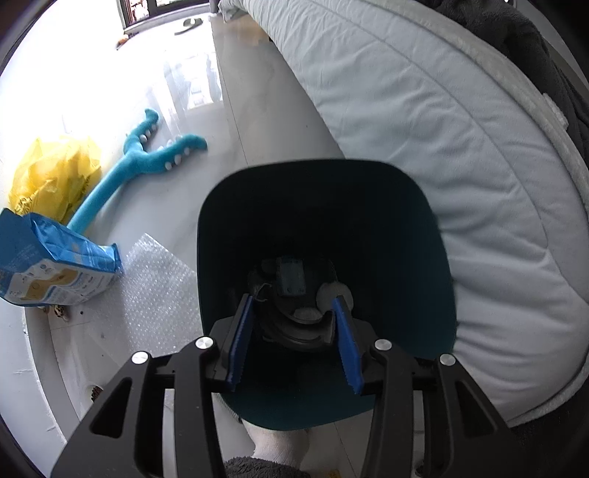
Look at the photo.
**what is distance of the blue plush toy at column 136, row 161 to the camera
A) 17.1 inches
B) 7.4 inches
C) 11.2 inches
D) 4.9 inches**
A

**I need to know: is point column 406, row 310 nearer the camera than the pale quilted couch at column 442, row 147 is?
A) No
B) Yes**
A

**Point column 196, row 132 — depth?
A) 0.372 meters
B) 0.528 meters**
B

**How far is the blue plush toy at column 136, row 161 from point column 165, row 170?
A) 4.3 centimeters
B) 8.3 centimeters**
B

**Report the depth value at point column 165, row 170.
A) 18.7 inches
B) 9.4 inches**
A

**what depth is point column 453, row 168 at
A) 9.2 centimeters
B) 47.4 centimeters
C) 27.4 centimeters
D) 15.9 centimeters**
D

